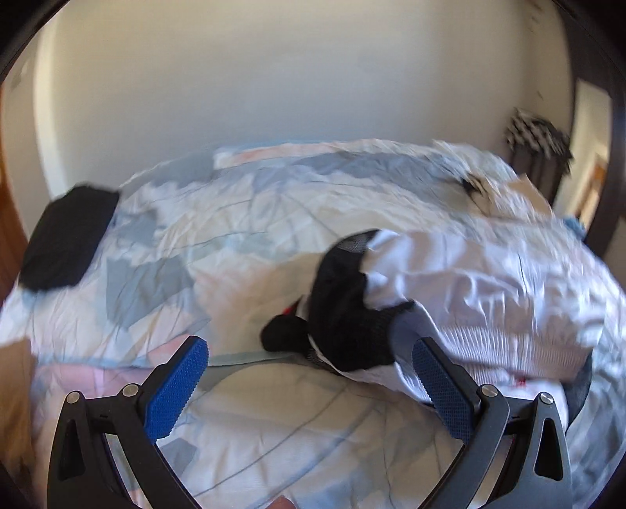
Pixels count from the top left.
### What is the true 3D distance from the surface at x=339, y=158 to the surface at x=207, y=462? Answer in a sentence.
A straight line from the surface at x=339, y=158 to the surface at x=207, y=462 would be 555 mm long.

### Camera distance of the surface at x=277, y=327? Answer in a sentence.
The distance between the lens and the surface at x=277, y=327 is 212 mm.

### Give me the depth of the surface at x=147, y=100. Answer in a sentence.
Along the camera's viewing axis, the surface at x=147, y=100 is 539 mm out.

### what is distance between the surface at x=277, y=327 and the surface at x=380, y=204
Answer in a sentence.
distance from the surface at x=277, y=327 to the surface at x=380, y=204 is roughly 303 mm

### What's the camera depth reading for the surface at x=320, y=382? Answer in a sentence.
Looking through the camera, the surface at x=320, y=382 is about 185 mm away.

### The surface at x=207, y=462 is it farther from camera than the surface at x=285, y=290? Return a boolean.
False

### In this picture, how far from the camera is the surface at x=339, y=158? Answer in a sentence.
The surface at x=339, y=158 lies at roughly 491 mm from the camera.

